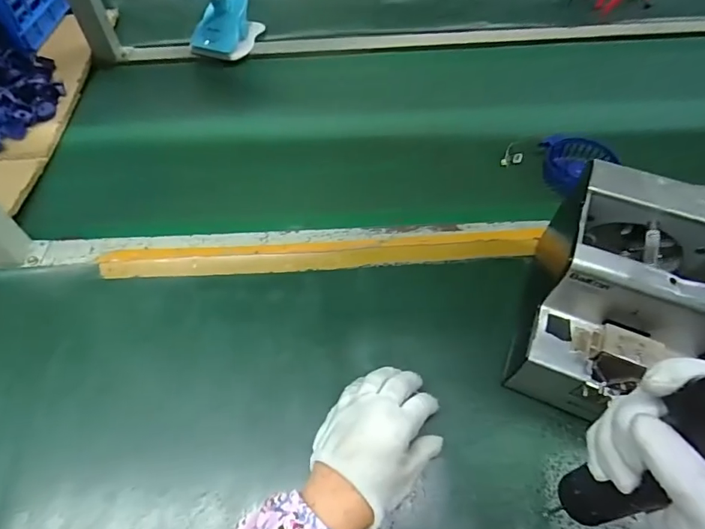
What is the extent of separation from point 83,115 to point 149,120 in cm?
9.9

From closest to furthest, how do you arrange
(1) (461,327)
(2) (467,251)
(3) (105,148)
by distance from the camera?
1. (1) (461,327)
2. (2) (467,251)
3. (3) (105,148)

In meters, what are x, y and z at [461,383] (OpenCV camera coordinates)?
(0.102, 0.112, 0.432)

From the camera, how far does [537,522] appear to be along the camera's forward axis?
386 millimetres

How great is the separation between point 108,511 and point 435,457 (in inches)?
11.33

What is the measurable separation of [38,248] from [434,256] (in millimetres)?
474

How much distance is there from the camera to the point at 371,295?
0.49 meters

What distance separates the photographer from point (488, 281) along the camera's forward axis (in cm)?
49.0

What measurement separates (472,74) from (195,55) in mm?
464

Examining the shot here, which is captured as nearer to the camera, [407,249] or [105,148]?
[407,249]

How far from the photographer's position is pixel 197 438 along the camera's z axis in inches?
16.43

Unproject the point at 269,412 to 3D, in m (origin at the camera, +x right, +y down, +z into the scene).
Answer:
(-0.081, 0.142, 0.432)

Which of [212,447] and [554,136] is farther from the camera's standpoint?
[554,136]

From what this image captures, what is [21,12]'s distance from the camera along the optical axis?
2.320 ft

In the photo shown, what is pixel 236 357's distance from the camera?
0.46 meters

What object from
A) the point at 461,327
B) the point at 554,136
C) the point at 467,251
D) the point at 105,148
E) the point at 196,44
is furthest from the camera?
the point at 196,44

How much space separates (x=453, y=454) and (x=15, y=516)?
15.05 inches

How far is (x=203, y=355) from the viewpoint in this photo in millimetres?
459

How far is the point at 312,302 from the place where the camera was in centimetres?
49.3

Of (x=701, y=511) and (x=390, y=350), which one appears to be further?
(x=390, y=350)

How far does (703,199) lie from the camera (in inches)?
14.40

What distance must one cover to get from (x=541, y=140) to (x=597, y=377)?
12.83 inches

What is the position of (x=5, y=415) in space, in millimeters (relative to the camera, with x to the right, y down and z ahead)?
(-335, 146, 422)
